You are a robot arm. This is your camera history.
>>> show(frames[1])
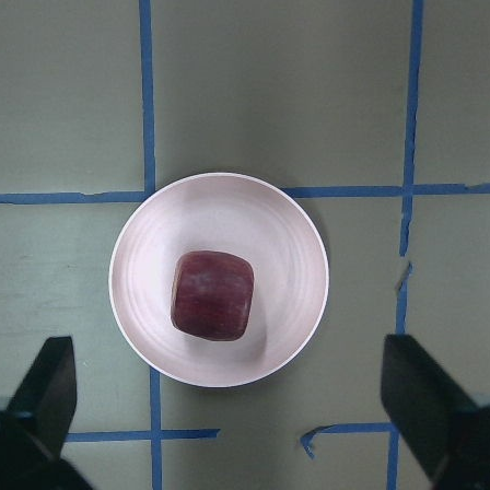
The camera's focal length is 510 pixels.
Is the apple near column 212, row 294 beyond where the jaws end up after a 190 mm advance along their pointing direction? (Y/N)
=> Y
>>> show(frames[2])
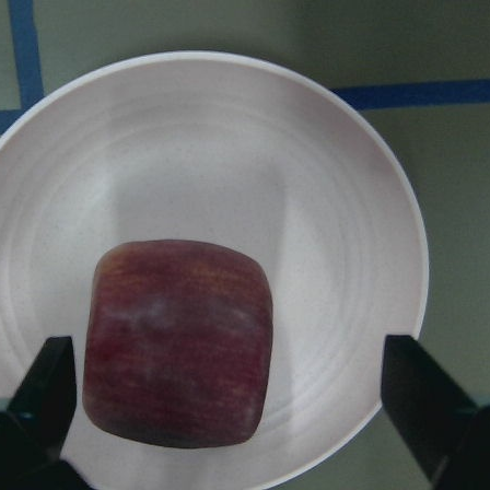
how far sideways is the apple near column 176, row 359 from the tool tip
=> 16 mm left
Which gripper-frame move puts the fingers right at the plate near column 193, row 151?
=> 12 mm left, 57 mm up, 67 mm forward
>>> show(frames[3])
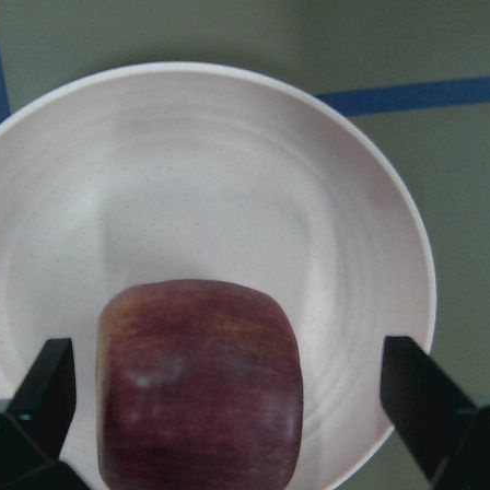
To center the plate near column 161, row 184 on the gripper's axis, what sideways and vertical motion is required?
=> 24 mm left, 45 mm up
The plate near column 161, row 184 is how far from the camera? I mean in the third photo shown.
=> 199 mm
